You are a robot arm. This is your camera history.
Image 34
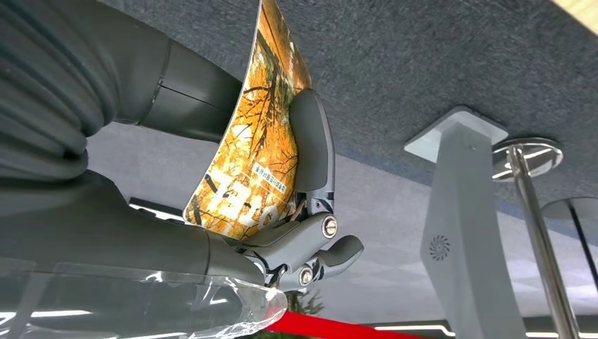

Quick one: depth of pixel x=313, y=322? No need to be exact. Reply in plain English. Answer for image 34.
It's roughly 833 mm from the lens.
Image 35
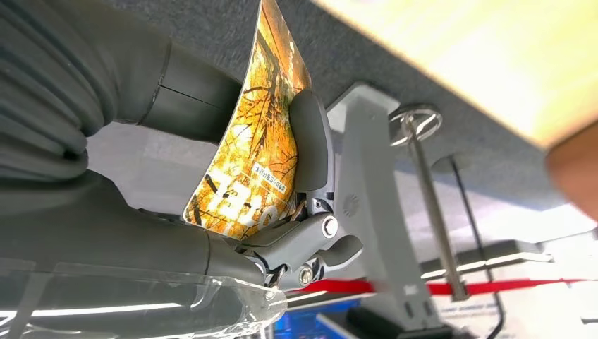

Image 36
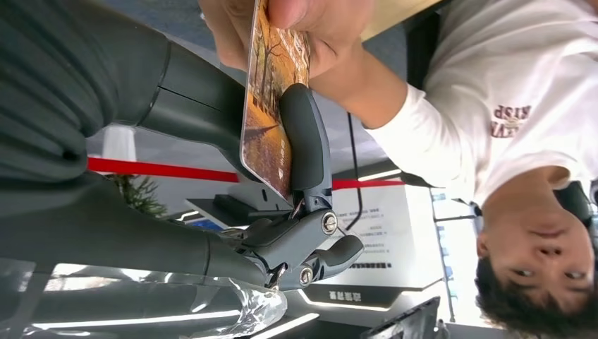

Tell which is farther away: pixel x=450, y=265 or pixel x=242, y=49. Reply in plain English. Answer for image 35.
Pixel x=450, y=265, I'd say.
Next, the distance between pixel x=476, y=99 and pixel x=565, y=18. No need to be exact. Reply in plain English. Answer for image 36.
Approximately 225 mm.
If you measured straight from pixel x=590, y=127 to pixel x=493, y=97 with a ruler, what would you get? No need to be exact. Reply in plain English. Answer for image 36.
It comes to 197 mm.
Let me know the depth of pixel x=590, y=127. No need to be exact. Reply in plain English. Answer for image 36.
617 mm from the camera.
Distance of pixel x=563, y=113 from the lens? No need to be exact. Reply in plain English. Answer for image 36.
The depth is 611 mm.
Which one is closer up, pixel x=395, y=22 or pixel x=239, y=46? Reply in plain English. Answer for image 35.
Pixel x=395, y=22.
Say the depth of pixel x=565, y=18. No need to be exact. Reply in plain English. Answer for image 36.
Roughly 612 mm.
